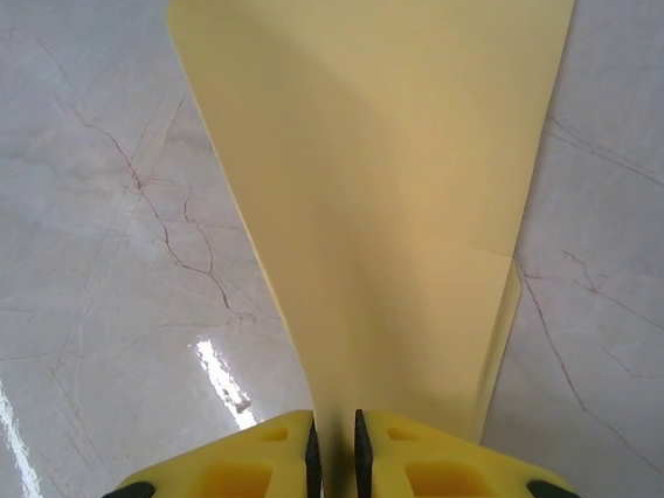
point 89,291 vs point 642,438 farther: point 89,291
Euclidean point 377,203–point 317,144 (inches): 1.0
point 317,144 observed depth (inches): 5.1
distance from camera to point 225,490 (inches): 2.8
depth of point 0,104 (inches): 6.9
direct distance point 387,352–point 89,291 (inches): 3.7
point 225,490–point 642,438 distance (inches): 3.2
point 387,352 distance from viewpoint (inches): 4.2
